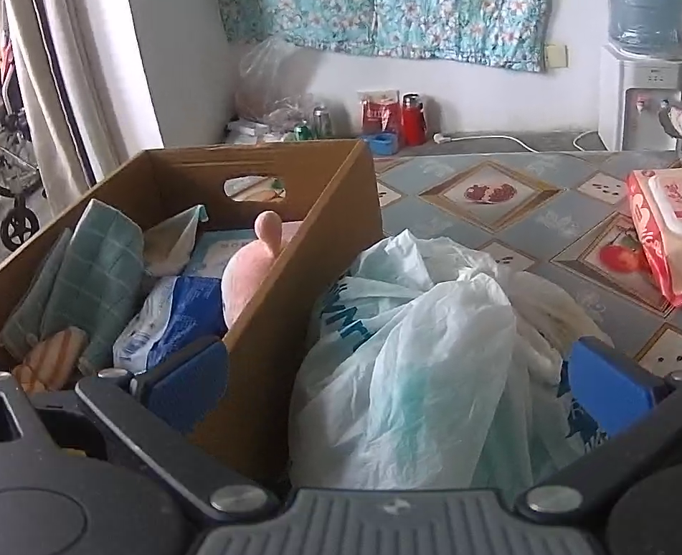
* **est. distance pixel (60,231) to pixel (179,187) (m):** 0.19
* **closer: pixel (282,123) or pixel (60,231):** pixel (60,231)
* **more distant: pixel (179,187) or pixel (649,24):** pixel (649,24)
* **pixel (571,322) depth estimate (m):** 0.36
